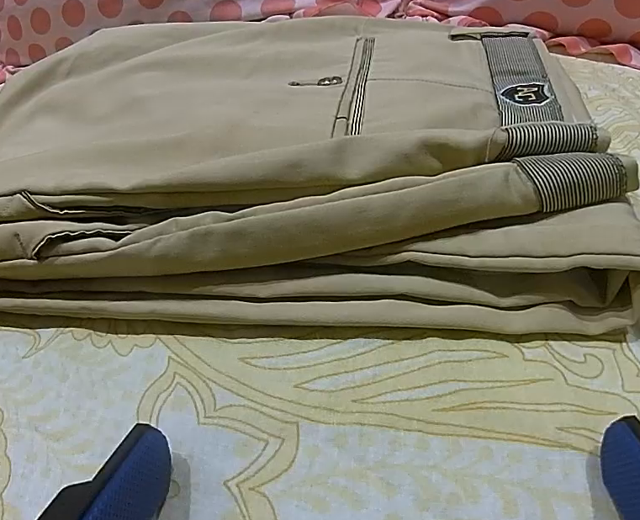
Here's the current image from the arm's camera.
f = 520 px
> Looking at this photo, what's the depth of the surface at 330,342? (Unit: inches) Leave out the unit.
5.7
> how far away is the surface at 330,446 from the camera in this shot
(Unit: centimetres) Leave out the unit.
11.9
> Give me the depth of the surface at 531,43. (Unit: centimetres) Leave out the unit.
26.1
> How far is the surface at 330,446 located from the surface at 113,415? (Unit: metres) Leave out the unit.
0.061
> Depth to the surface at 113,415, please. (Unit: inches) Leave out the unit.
5.2
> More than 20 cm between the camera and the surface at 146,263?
No
